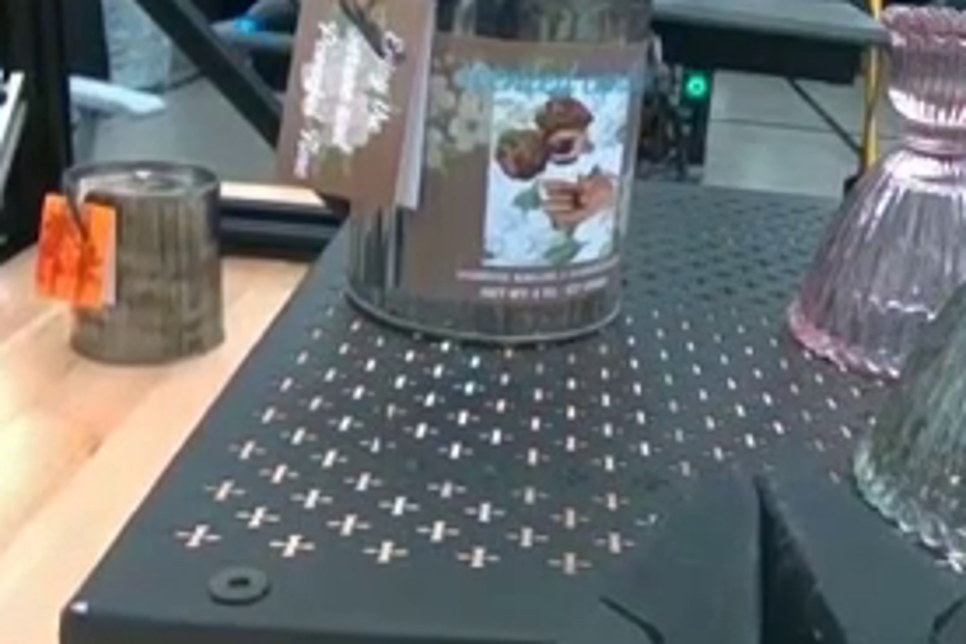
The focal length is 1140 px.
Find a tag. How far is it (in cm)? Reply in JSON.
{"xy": [75, 267], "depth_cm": 55.4}
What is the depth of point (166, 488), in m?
0.21
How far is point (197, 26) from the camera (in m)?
0.71
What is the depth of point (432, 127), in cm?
27.0
